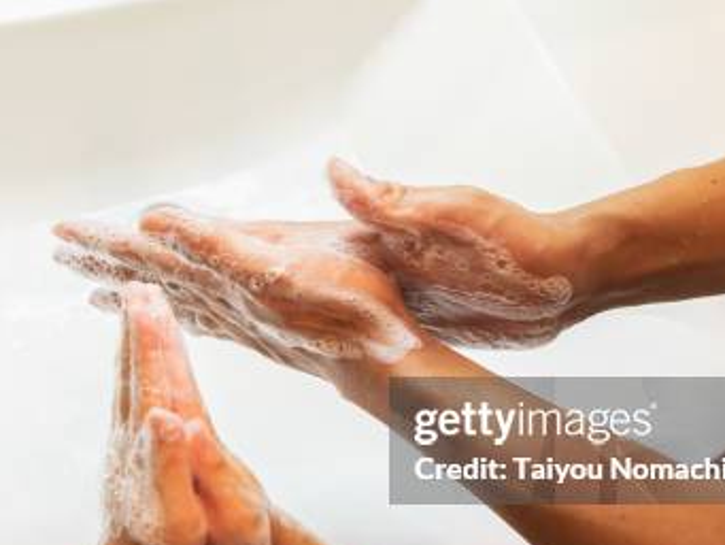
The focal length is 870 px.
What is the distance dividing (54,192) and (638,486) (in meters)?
0.48

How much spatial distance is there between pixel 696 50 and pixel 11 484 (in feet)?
2.15

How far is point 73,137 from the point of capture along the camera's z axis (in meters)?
0.68

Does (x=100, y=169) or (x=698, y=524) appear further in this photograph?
(x=100, y=169)

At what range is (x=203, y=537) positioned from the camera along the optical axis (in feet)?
1.62

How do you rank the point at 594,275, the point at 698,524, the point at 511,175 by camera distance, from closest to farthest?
the point at 698,524
the point at 594,275
the point at 511,175

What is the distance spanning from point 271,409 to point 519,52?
35cm

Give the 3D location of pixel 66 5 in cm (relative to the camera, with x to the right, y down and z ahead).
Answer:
(-21, -19, 60)

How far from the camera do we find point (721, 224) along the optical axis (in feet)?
1.96

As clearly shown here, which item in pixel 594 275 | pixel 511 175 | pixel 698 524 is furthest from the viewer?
pixel 511 175

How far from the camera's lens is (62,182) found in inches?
27.1

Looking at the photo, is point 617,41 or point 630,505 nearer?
point 630,505

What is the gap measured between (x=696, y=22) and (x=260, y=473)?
538mm

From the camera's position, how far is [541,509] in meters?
0.53

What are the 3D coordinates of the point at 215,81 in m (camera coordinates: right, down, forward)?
(-0.12, -0.16, 0.71)

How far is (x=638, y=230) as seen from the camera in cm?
61

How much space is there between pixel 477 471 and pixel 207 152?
1.17 feet

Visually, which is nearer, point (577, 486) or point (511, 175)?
point (577, 486)

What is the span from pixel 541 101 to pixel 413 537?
1.21 feet

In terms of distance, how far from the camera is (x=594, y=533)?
0.52m

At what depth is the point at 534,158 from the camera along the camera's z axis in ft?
2.40

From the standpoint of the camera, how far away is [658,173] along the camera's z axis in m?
0.71

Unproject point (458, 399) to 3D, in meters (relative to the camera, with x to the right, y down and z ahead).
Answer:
(0.06, 0.08, 0.57)
